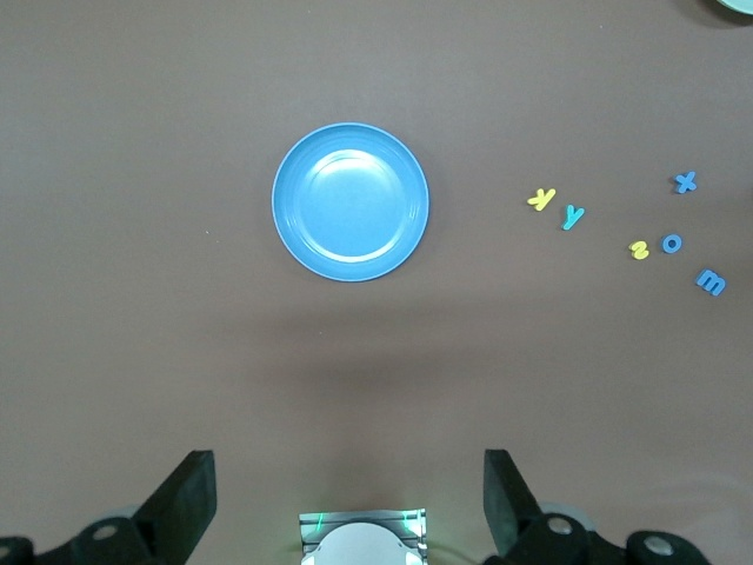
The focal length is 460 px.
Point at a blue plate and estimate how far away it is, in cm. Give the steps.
Location: (351, 203)
Opposite edges: (271, 202), (430, 202)
Apparent size = 430 - 271 = 159 px
True size: about 20.0 cm
Distance = focal length * true size / apparent size = 460 * 20.0 / 159 = 57.9 cm
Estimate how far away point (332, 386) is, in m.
0.651
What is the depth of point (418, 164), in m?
0.561
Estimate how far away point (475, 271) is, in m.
0.618
